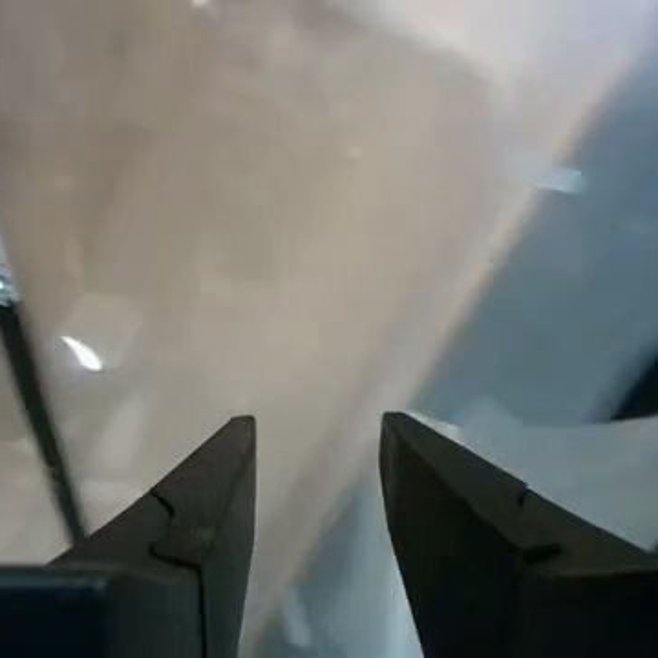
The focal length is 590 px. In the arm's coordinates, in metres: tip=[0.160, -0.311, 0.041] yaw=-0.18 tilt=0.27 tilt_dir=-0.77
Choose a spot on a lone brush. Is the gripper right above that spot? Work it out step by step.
Lone brush: at (4, 311)
Going straight down, the gripper lands at: (262, 322)
Offset right in the picture ~ -0.060 m
Offset up in the picture ~ 0.009 m
Picture right, in the arm's axes = (cos(yaw), sin(yaw)) = (cos(-0.18), sin(-0.18)) = (0.984, -0.179)
Picture up, in the arm's axes = (-sin(yaw), cos(yaw)) = (0.179, 0.984)
Move = offset right * picture right + offset up * picture up = -0.060 * (0.984, -0.179) + 0.009 * (0.179, 0.984) = (-0.057, 0.020) m
Goal = tip + move = (0.160, -0.311) + (-0.057, 0.020) = (0.103, -0.291) m
Length of the move = sqrt((-0.057)**2 + 0.020**2) = 0.060 m
Lined up (within 0.02 m)? 0.060 >= 0.02, so no
